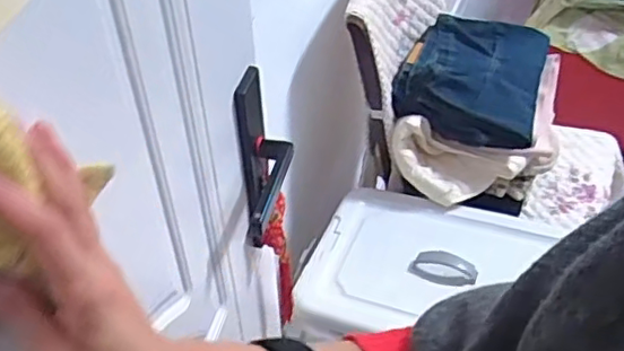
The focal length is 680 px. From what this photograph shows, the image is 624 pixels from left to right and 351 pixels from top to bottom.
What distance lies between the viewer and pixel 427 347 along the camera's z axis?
15.14 inches

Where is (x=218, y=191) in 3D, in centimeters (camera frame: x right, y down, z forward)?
(-8.9, 1.5, 65.1)

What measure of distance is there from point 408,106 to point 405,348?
891mm

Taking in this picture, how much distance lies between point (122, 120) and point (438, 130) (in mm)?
877

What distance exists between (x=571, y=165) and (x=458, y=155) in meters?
0.330

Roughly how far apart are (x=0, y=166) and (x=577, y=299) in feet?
0.799

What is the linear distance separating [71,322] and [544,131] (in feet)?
3.470

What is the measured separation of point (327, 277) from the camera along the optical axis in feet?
3.824

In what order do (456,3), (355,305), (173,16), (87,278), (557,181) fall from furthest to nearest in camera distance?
(456,3)
(557,181)
(355,305)
(173,16)
(87,278)

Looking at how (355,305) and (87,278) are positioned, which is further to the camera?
(355,305)

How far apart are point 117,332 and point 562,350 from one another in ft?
0.645

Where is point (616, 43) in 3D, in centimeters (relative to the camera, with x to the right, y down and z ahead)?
(79.3, -34.4, 181.7)

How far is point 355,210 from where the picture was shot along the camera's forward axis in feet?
4.150

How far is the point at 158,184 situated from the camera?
1.659ft

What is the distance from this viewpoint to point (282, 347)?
38.7 centimetres

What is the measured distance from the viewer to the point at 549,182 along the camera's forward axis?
56.36 inches

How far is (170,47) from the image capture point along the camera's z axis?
0.486m

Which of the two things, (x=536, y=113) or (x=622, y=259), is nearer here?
(x=622, y=259)

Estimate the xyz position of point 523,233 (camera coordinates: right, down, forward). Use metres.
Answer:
(0.363, 0.099, 1.184)

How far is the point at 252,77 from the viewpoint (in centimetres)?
66.6

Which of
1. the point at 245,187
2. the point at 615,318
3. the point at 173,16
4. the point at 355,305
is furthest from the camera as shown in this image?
the point at 355,305

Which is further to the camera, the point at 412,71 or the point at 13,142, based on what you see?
the point at 412,71

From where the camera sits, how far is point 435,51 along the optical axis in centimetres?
133.3
